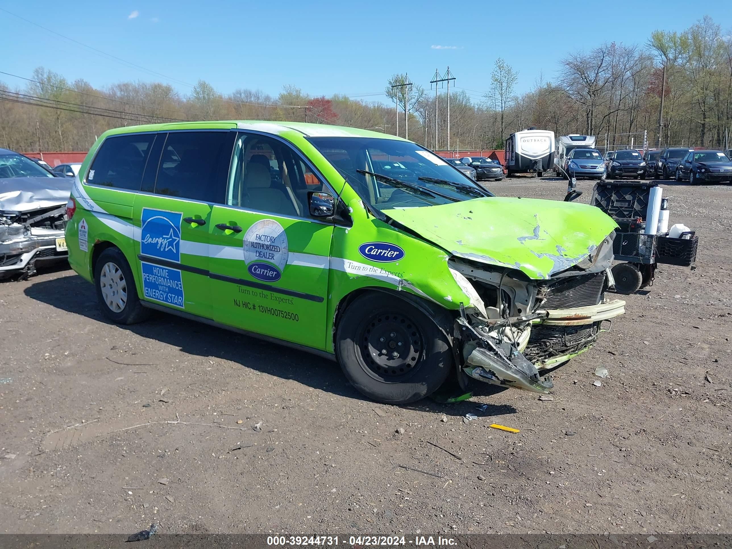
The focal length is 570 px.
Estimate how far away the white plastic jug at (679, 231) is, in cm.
730.1
